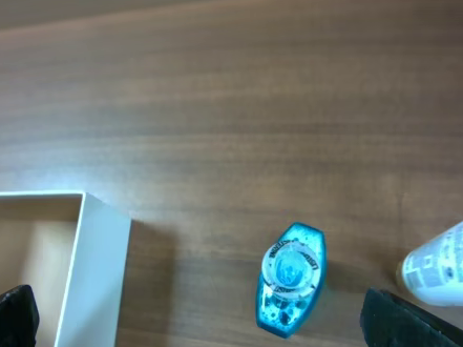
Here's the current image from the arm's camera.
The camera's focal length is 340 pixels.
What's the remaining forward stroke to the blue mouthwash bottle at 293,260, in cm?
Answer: Roughly 7.8 cm.
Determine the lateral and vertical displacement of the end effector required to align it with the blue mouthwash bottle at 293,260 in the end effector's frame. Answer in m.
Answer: Move the gripper 0.046 m to the right and 0.046 m down.
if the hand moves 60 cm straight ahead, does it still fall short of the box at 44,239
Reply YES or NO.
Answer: NO
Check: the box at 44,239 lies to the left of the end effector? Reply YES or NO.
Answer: YES
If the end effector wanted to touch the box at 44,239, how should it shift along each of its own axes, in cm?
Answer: In the tool frame, the offset from the fingertips to the box at 44,239 is 20.7 cm to the left, 17.5 cm down and 28.3 cm forward.
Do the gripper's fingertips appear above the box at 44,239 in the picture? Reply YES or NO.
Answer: NO.
